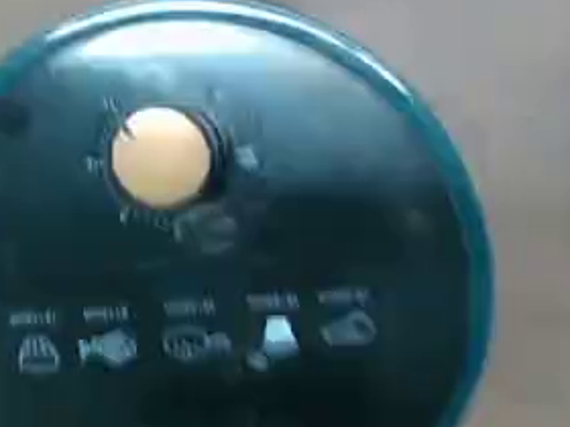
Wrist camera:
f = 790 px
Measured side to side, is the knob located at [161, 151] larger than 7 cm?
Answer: no
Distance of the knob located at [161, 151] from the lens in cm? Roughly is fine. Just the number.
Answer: 25
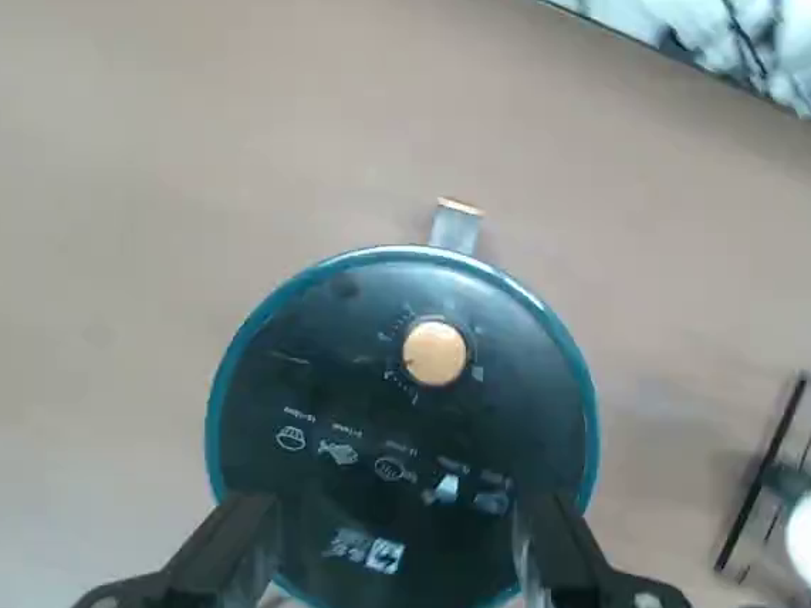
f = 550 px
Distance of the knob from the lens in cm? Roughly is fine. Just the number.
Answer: 27
